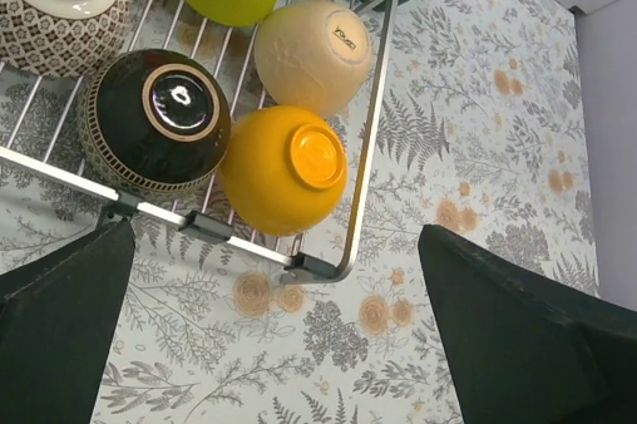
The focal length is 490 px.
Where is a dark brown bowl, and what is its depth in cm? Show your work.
Pixel: (154, 121)
Edges: (79, 121), (230, 121)
Span in pixels = 230 - 79 = 151 px
Actual span ~ 9.9 cm
Depth = focal length * actual span / span in pixels = 490 * 9.9 / 151 = 32.1 cm
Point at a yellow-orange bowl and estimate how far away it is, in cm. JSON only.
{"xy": [281, 168], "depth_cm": 36.5}
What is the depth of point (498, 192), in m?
0.672
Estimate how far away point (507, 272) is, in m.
0.100
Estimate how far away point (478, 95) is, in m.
0.692
